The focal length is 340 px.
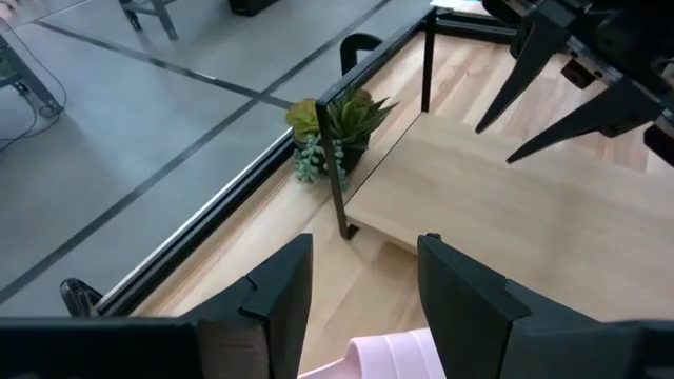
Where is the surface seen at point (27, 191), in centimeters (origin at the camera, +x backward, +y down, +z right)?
(-195.3, -0.9, -180.2)

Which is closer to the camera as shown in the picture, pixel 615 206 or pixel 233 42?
pixel 615 206

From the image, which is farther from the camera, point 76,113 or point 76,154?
point 76,113

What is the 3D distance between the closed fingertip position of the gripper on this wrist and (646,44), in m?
0.218

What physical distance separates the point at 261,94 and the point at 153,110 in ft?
2.571

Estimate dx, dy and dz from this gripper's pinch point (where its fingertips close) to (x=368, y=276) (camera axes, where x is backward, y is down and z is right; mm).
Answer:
(-247, 68, 20)

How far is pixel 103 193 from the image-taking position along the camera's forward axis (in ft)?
6.124

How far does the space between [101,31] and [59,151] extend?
6.779 feet

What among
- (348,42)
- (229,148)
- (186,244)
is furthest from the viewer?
(229,148)

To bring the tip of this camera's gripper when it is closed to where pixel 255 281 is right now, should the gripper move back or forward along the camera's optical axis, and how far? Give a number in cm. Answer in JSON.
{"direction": "back", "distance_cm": 3.7}

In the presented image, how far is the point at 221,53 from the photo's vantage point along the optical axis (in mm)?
2891

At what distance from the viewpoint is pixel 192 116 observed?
2.289 metres

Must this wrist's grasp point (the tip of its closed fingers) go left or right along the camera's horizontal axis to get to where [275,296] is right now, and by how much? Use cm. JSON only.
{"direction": "left", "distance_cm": 2.3}

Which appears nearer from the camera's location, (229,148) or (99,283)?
(99,283)

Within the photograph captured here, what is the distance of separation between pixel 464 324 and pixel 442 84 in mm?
569

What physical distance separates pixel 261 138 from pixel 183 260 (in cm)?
171.9

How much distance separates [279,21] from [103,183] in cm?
216.5

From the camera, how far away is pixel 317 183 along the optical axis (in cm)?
45.3

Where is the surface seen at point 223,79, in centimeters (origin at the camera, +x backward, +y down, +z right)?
(-257.7, -85.8, -87.6)

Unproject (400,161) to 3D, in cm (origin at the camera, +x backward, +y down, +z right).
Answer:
(-40.1, -3.6, 7.2)

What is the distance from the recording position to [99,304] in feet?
1.148

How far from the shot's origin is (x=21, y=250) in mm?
1651

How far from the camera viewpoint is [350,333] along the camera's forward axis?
12.58 inches

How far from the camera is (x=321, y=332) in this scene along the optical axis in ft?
1.060

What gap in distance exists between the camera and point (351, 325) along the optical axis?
1.062 feet

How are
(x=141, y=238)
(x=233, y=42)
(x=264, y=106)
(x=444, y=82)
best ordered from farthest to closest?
(x=233, y=42) → (x=264, y=106) → (x=141, y=238) → (x=444, y=82)

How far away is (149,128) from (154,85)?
59.1 centimetres
